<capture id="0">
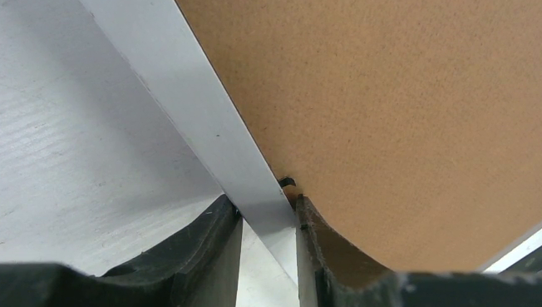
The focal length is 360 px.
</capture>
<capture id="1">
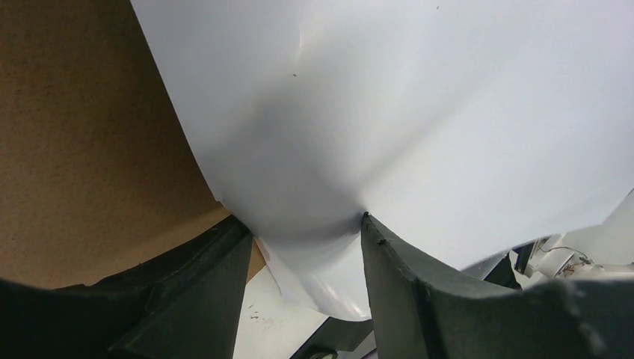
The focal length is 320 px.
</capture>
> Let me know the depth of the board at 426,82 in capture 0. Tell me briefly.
0.145 m or so.
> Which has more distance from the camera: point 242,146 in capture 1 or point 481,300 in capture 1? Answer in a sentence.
Point 242,146 in capture 1 sits farther back.
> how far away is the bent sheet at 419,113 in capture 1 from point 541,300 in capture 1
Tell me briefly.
About 0.126 m.
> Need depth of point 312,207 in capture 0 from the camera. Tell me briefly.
Roughly 0.126 m from the viewpoint.
